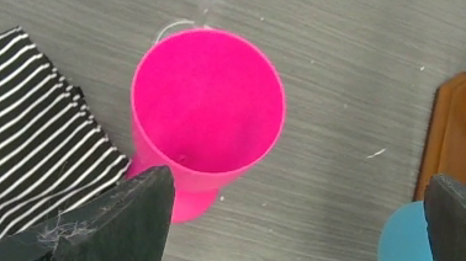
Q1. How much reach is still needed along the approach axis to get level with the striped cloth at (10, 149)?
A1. 0.125 m.

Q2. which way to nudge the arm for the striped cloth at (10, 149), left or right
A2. Left.

